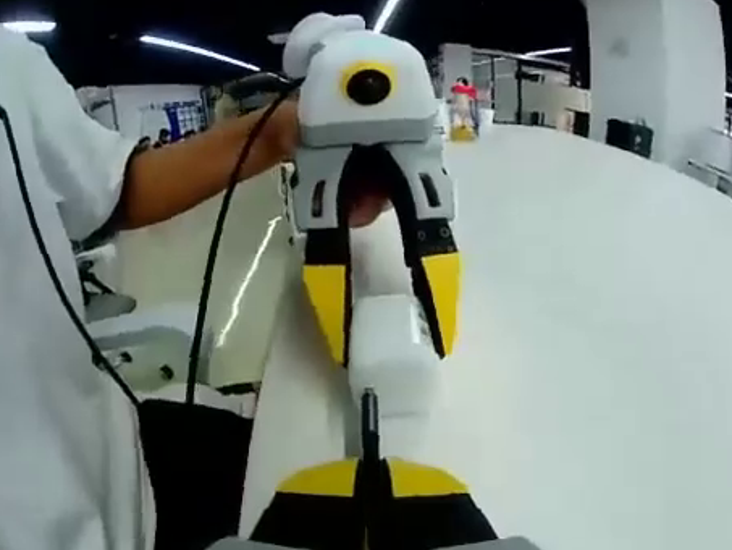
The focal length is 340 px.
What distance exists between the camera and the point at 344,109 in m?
0.152

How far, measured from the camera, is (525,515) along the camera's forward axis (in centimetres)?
9.5

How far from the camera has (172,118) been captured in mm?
5268

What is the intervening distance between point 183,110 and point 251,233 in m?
4.869

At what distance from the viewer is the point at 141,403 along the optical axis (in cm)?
29.9

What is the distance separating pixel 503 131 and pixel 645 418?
1.389 meters

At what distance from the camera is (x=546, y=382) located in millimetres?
152

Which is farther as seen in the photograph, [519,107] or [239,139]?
[519,107]

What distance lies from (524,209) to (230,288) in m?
1.837

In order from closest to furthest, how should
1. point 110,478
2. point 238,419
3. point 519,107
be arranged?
point 110,478
point 238,419
point 519,107

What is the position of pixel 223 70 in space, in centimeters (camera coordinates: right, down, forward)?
(-274.6, -407.0, 538.1)

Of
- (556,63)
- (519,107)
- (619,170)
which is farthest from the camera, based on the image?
(519,107)

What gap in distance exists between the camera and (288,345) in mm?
200

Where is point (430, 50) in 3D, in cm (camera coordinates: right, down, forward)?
(119.7, -435.3, 546.3)

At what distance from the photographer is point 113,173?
0.269 meters

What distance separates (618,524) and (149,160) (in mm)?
446

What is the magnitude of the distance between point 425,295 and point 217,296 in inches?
75.61

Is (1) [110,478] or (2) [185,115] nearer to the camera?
(1) [110,478]

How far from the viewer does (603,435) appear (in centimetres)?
11.6

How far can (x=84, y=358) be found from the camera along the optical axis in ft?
0.755

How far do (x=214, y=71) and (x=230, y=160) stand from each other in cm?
699.6

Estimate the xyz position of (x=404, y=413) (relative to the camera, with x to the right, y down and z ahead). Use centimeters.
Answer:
(1.8, 6.3, 14.7)

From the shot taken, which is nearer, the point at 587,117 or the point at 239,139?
the point at 239,139
